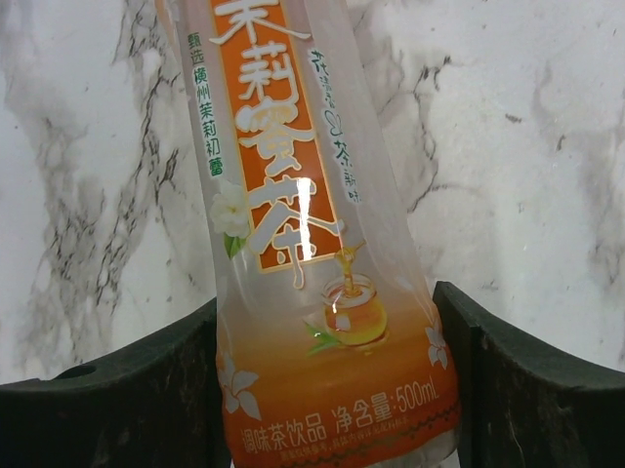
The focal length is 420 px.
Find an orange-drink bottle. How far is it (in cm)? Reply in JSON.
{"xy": [338, 382], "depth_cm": 8.8}
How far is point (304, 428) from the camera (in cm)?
8.6
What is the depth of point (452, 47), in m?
0.170
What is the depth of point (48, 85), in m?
0.196
